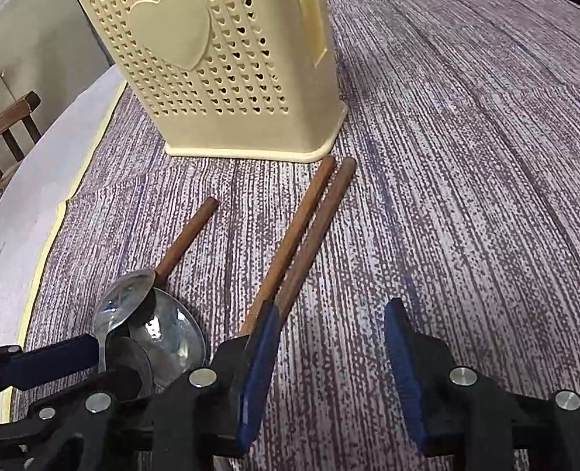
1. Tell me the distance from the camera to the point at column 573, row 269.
Roughly 12.6 cm.
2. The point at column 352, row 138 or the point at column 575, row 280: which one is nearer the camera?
The point at column 575, row 280.
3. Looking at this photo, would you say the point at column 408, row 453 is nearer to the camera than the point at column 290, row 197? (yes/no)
Yes.
